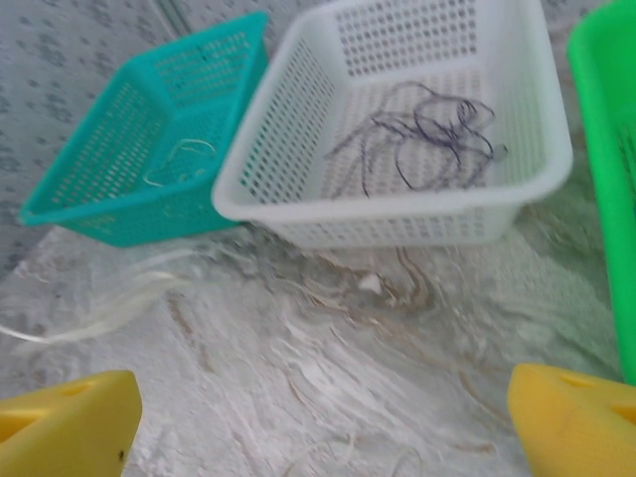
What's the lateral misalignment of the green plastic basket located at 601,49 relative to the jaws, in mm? right: 233 millimeters
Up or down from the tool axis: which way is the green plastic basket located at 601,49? up
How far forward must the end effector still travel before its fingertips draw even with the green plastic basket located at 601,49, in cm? 28.4 centimeters
